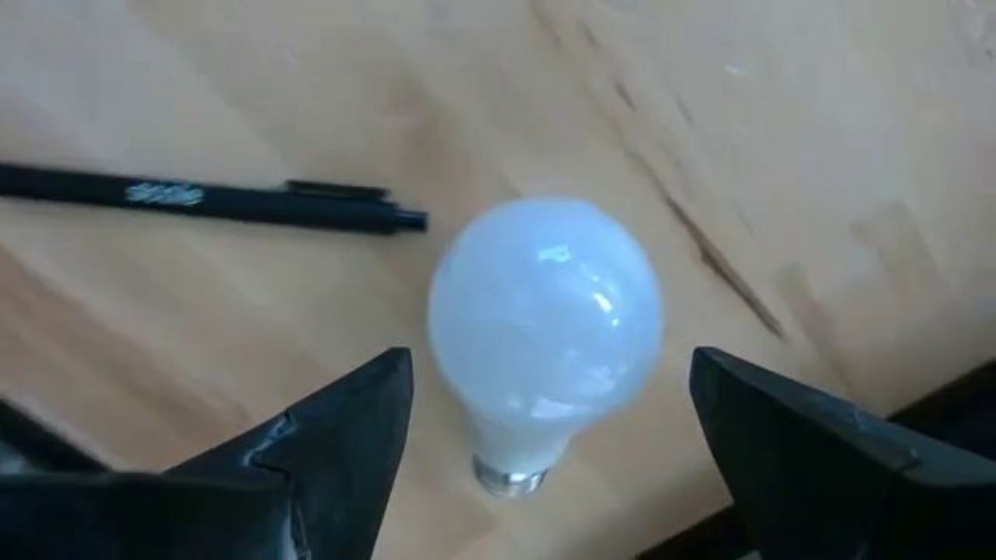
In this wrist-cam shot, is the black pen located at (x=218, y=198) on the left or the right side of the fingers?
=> left
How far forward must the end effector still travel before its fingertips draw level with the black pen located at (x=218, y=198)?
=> 46 millimeters
